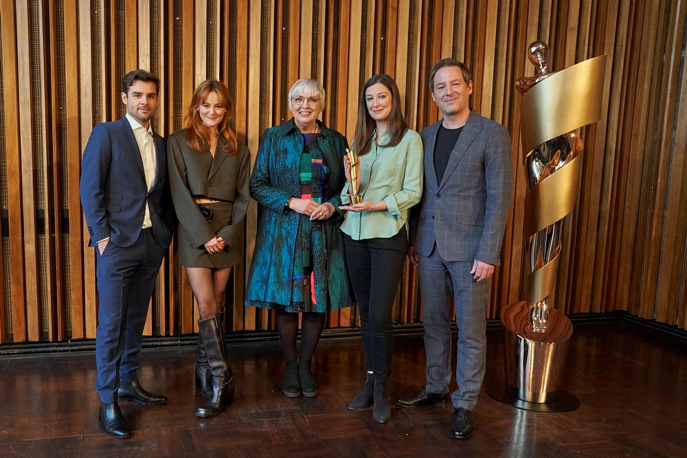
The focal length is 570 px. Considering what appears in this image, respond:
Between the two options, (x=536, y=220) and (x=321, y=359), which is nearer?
(x=536, y=220)

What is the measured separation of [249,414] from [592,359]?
274 centimetres

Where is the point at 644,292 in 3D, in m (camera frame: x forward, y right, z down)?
(5.28, 2.77, 0.59)

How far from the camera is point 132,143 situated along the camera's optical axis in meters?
3.05

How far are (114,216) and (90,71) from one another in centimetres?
154

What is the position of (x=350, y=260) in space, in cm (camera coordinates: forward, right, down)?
(329, 4, 18)

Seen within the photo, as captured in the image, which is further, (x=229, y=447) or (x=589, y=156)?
(x=589, y=156)

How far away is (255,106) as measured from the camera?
435 cm

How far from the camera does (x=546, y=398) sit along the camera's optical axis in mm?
3562

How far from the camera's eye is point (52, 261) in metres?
4.14

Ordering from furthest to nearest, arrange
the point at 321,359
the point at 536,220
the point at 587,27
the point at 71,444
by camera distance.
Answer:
the point at 587,27 → the point at 321,359 → the point at 536,220 → the point at 71,444

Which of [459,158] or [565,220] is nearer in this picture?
[459,158]

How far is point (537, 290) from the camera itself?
3639mm

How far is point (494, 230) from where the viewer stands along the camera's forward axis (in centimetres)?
300

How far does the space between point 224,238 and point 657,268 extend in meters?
4.03

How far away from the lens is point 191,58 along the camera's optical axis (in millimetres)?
4199

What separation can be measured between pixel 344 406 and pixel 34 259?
96.1 inches

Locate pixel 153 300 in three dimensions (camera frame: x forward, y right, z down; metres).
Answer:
(4.35, -1.44, 0.54)

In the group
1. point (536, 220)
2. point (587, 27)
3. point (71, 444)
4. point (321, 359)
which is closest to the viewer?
point (71, 444)

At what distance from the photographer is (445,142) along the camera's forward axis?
3.16 m

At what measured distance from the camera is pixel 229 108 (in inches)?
130

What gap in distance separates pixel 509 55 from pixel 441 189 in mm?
2427

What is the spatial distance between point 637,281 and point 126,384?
14.9 feet
